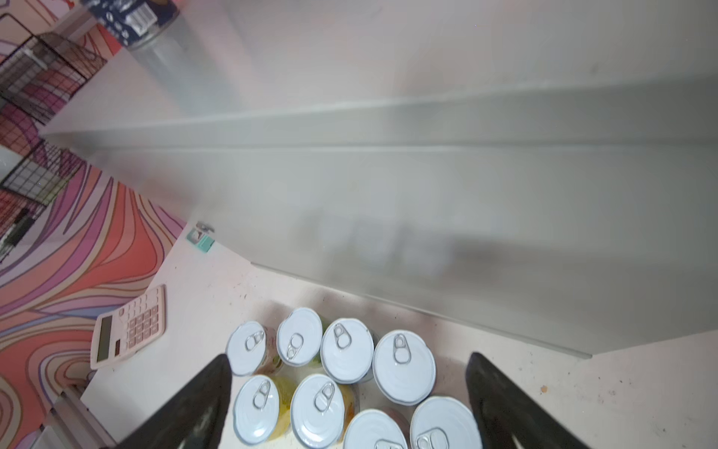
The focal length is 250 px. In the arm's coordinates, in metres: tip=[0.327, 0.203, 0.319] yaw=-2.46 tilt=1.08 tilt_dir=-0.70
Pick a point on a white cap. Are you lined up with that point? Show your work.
White cap: at (405, 365)
Going straight down, the gripper lands at: (413, 387)
Offset right in the image ≈ -0.007 m
Offset up in the image ≈ 0.022 m
Image right, in the arm's axes = (cos(yaw), sin(yaw)) = (cos(-2.46), sin(-2.46)) = (-0.777, -0.630)
Image up, in the arm's axes = (-sin(yaw), cos(yaw)) = (0.630, -0.777)
Move = offset right × image right + offset up × image up = -0.007 × (-0.777, -0.630) + 0.022 × (0.630, -0.777) = (0.019, -0.013) m
Goal = tip + move = (0.327, 0.203) + (0.019, -0.013) = (0.346, 0.190) m
Length of the move = √(0.019² + (-0.013)²) = 0.023 m
Lined up (within 0.02 m)? 0.023 ≥ 0.02, so no
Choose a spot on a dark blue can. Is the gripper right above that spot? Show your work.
Dark blue can: at (133, 19)
Going straight down, the gripper lands at: (413, 387)
Offset right in the image ≈ -0.190 m
Offset up in the image ≈ 0.286 m
Image right, in the arm's axes = (cos(yaw), sin(yaw)) = (cos(-2.46), sin(-2.46)) = (-0.777, -0.630)
Image up, in the arm's axes = (-sin(yaw), cos(yaw)) = (0.630, -0.777)
Move = offset right × image right + offset up × image up = -0.190 × (-0.777, -0.630) + 0.286 × (0.630, -0.777) = (0.328, -0.103) m
Goal = tip + move = (0.327, 0.203) + (0.328, -0.103) = (0.655, 0.100) m
Length of the move = √(0.328² + (-0.103)²) = 0.344 m
Lined up (within 0.02 m)? 0.344 ≥ 0.02, so no
